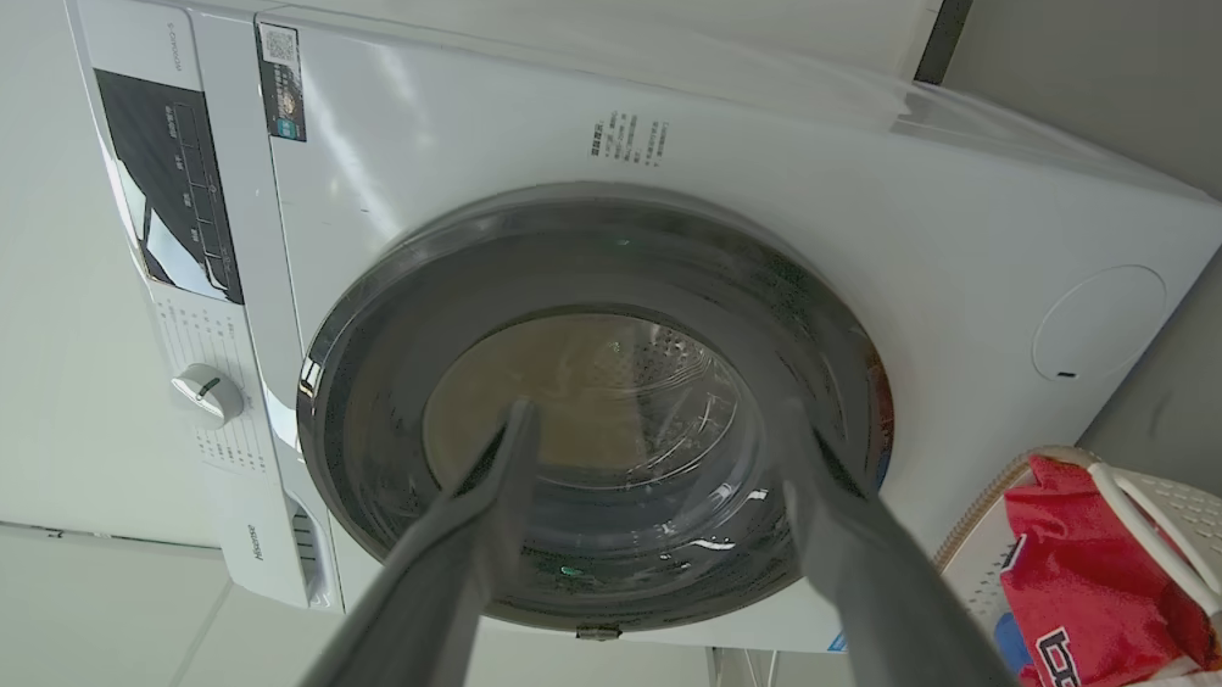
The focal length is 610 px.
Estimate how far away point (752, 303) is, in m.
0.415
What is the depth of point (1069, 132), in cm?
66.4
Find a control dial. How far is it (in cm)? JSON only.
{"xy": [211, 395], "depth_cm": 49.2}
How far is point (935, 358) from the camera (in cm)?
50.0
